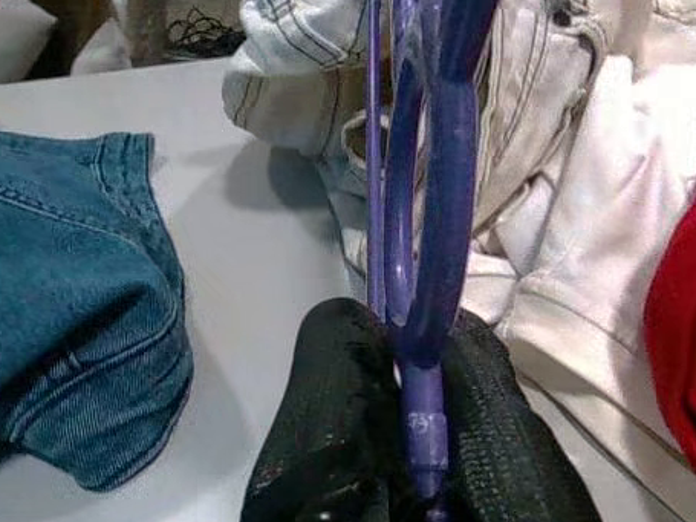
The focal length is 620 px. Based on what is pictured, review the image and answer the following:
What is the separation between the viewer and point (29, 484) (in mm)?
187

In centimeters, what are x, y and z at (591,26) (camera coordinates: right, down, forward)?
(9.7, -9.3, 24.7)

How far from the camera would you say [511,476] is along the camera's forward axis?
0.060 meters

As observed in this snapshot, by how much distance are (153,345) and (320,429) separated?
143 millimetres

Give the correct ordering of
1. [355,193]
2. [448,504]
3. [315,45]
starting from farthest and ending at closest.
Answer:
[355,193], [315,45], [448,504]

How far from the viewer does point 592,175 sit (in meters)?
0.217

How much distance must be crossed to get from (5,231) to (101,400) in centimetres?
6.6

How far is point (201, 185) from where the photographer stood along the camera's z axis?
38.0 centimetres

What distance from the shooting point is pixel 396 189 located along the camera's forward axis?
3.49 inches

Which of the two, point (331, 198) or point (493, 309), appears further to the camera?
point (331, 198)

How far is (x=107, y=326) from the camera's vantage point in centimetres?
18.3

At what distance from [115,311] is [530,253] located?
0.472 feet

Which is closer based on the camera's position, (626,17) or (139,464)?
(139,464)

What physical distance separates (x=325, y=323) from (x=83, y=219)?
0.169 m

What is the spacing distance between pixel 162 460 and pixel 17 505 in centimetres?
4.3

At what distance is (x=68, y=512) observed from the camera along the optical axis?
17.7cm

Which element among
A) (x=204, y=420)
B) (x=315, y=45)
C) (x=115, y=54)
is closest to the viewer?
(x=204, y=420)

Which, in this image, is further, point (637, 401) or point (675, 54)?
point (675, 54)

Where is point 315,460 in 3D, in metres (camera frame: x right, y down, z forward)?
(-0.003, 0.019, 0.060)

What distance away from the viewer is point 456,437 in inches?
2.60

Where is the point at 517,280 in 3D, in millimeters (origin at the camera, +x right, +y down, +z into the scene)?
(63, 8, 230)

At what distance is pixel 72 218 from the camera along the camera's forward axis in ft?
0.720

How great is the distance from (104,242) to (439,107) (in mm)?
179
